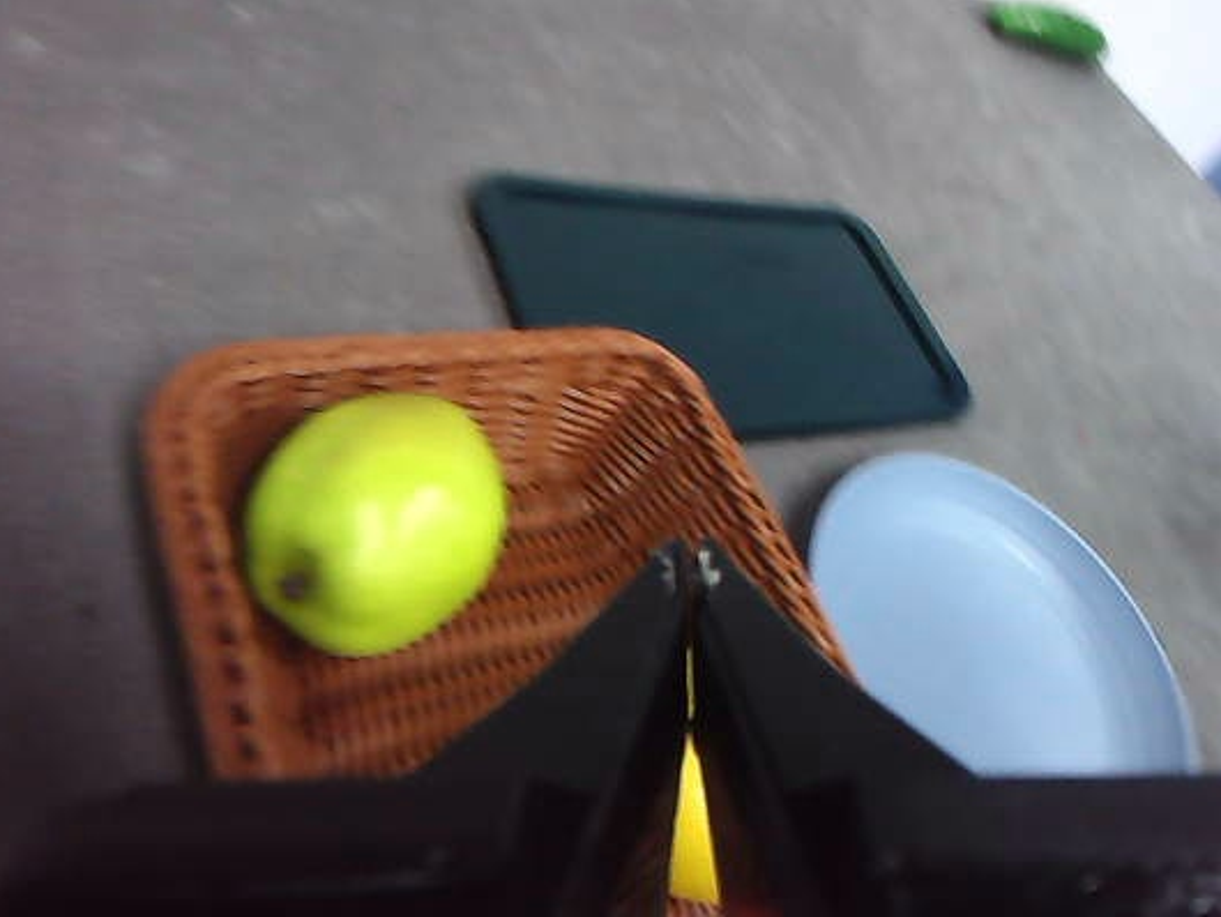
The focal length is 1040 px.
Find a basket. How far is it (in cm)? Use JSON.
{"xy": [623, 461], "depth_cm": 41.2}
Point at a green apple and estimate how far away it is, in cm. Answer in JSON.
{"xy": [378, 508], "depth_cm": 28.7}
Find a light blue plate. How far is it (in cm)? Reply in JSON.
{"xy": [987, 627], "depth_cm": 49.2}
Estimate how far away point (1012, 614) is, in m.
0.506
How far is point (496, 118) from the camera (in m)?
0.564
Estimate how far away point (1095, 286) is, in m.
0.778
